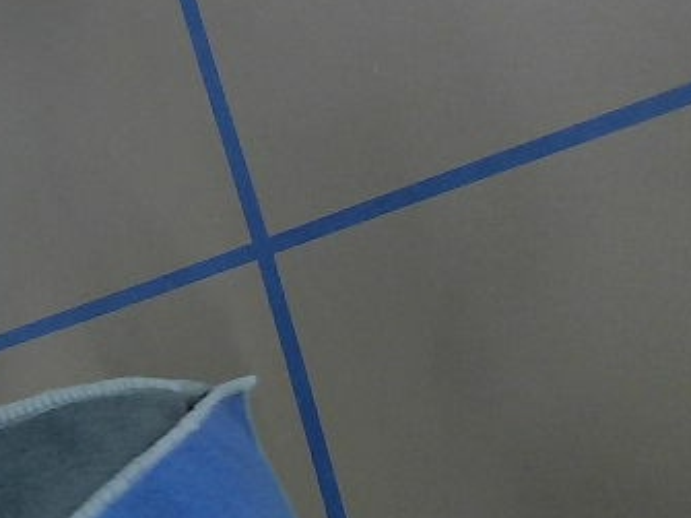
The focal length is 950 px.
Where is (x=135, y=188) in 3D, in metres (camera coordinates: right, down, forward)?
(-0.126, -0.042, 0.563)

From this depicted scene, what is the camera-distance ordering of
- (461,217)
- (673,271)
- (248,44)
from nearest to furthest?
(673,271) < (461,217) < (248,44)

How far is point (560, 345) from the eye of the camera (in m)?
0.487

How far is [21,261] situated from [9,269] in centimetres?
1.1

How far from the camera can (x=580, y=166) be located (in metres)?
0.492

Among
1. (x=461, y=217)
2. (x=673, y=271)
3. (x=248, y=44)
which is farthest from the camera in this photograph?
(x=248, y=44)

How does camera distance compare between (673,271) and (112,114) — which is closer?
(673,271)

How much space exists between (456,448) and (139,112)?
26.8 centimetres

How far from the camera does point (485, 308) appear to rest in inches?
19.64

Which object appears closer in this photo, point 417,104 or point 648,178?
point 648,178

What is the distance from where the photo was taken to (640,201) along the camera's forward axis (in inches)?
18.99

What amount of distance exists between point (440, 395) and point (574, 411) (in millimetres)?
66

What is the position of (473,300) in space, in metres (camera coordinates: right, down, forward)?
(0.065, 0.021, 0.501)

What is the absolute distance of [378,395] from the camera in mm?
510

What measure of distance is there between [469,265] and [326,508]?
0.150 metres

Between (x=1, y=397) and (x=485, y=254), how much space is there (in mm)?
309

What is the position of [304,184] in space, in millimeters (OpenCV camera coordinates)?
(-23, -41, 532)

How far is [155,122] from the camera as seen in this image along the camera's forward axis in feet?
1.845

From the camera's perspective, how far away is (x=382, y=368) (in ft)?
1.676

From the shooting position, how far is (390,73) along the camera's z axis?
0.524 meters

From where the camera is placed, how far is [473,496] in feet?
1.615

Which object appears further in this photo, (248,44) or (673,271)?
(248,44)

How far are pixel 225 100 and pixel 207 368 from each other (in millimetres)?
156
